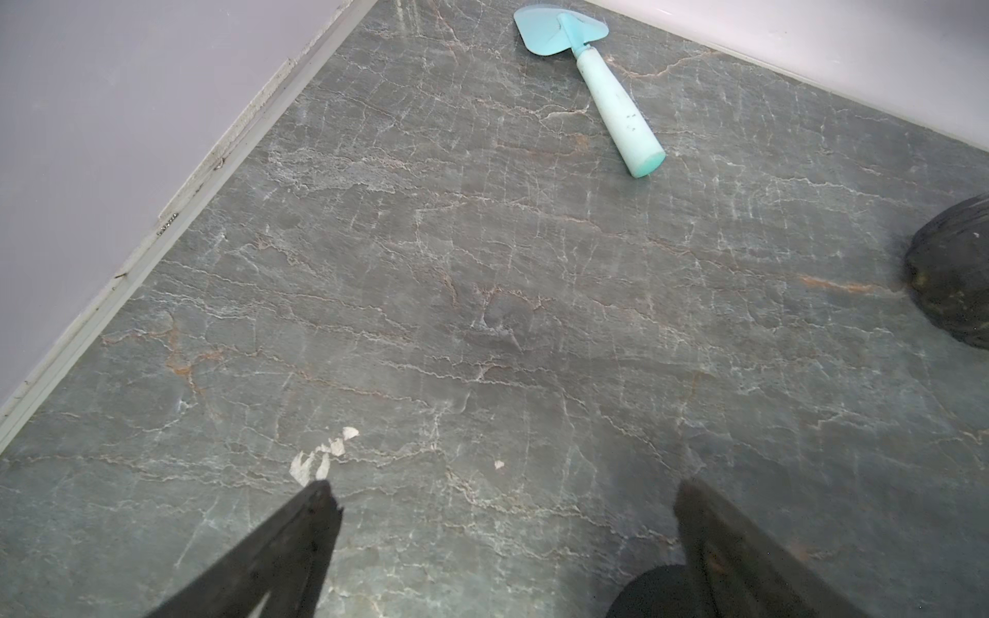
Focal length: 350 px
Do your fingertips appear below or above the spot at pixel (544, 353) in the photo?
The fingertips appear below the spot at pixel (544, 353) in the photo.
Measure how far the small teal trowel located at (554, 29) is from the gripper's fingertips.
Around 0.326 meters, I'd say.
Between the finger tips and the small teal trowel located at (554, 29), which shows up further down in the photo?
In the photo, the finger tips appear further down.
